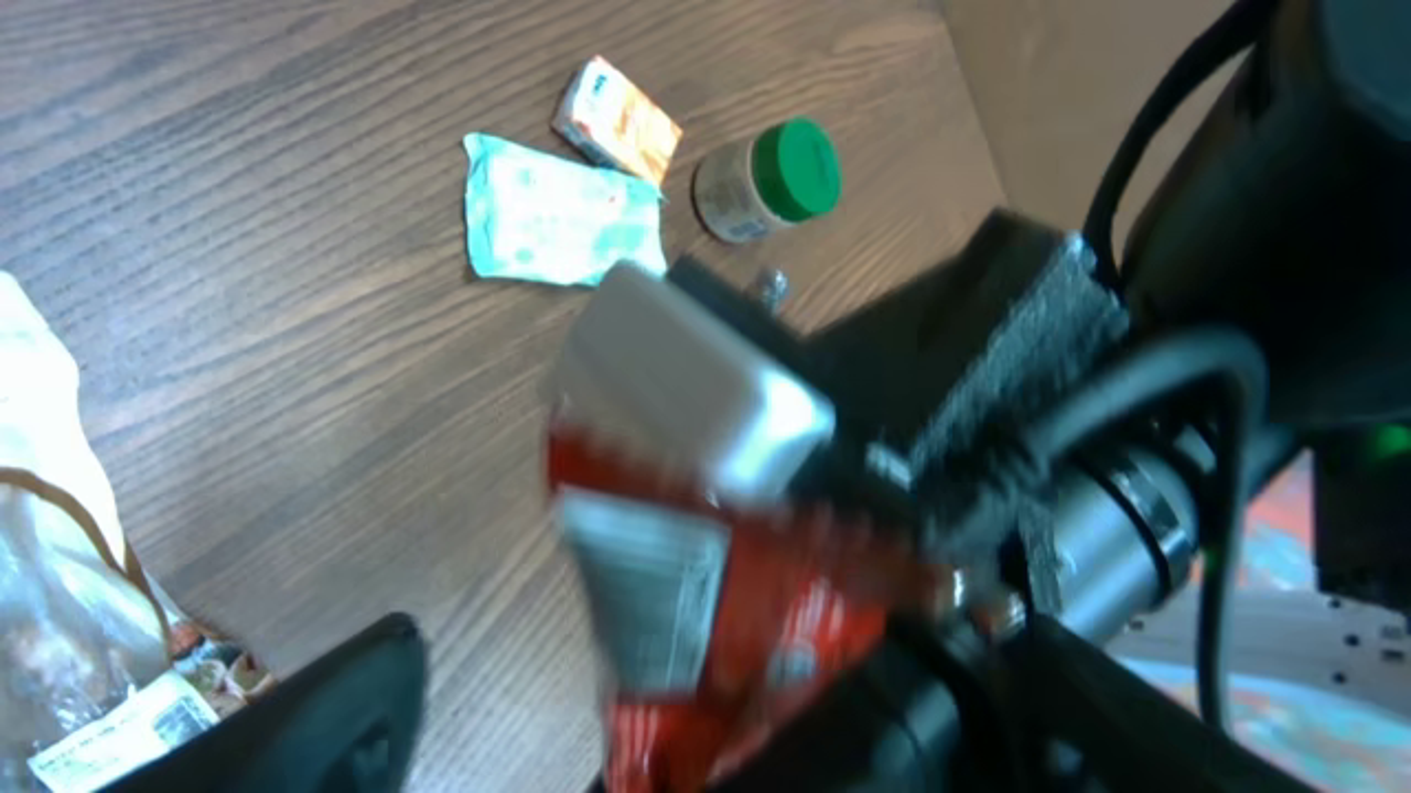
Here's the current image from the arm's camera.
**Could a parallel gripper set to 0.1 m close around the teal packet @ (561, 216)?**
Yes.

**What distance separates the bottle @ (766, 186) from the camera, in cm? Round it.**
Roughly 47 cm.

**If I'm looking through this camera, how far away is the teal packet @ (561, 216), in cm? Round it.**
Roughly 41 cm.

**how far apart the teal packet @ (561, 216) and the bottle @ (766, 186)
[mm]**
Roughly 140 mm.

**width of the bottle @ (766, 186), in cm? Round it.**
Roughly 6 cm.

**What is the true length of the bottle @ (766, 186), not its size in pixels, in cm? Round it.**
Roughly 10 cm.

